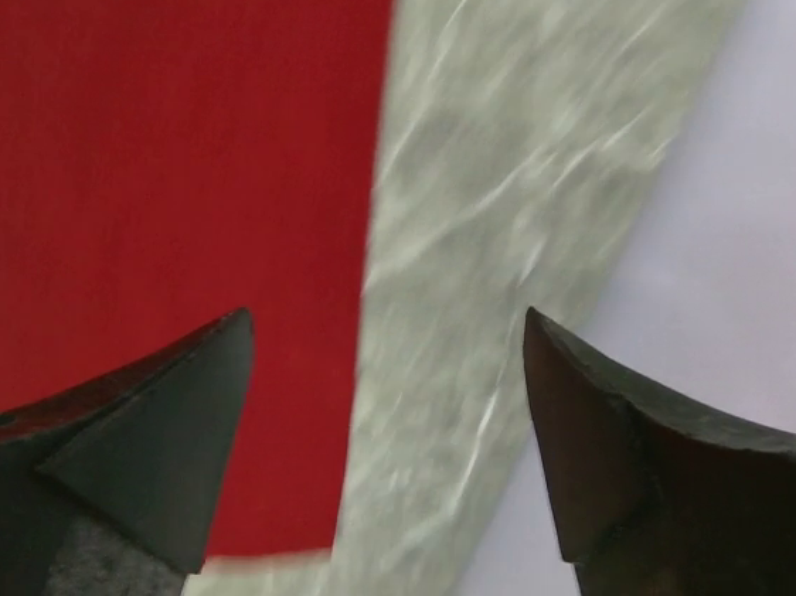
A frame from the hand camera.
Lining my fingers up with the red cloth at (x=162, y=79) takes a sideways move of 10.2 centimetres to the left.
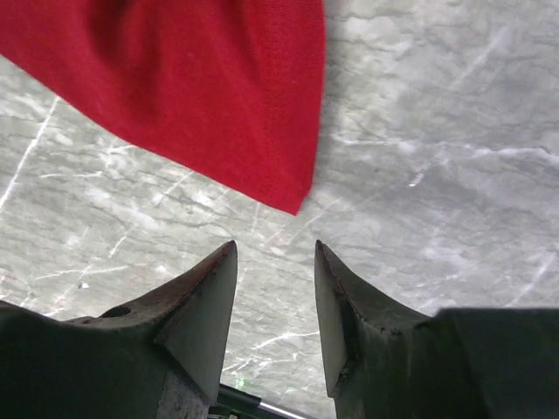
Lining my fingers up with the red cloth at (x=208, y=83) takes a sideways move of 3.3 centimetres to the left.
